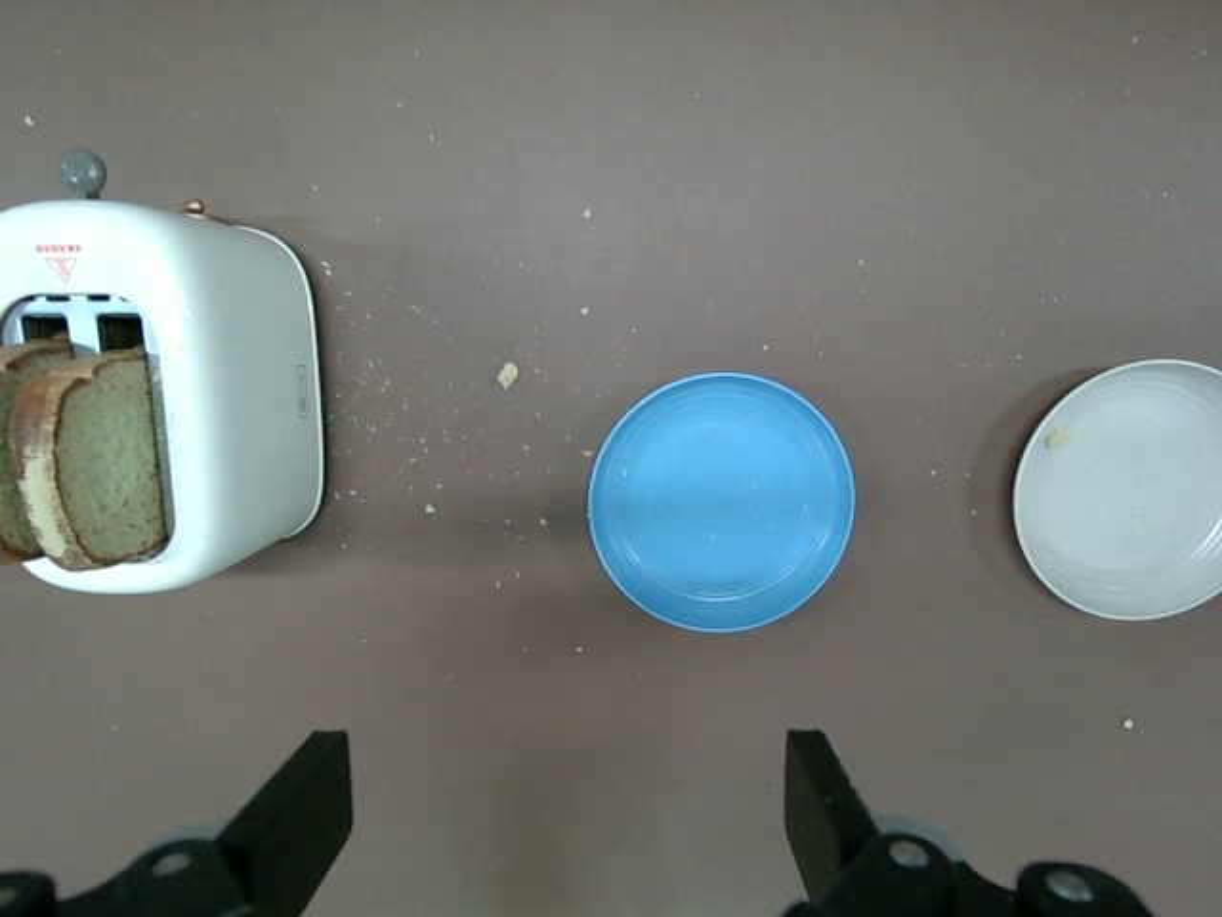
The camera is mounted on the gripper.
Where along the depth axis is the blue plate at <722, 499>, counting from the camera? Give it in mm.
About 571 mm.

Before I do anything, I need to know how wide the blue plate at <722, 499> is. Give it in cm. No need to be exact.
Approximately 20 cm.

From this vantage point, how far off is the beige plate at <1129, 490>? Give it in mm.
I'd say 555 mm.

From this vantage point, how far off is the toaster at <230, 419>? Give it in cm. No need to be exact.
Roughly 43 cm from the viewpoint.

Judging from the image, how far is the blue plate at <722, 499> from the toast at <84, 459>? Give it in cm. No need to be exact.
That's roughly 40 cm.

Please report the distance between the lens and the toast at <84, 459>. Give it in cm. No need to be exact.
About 36 cm.

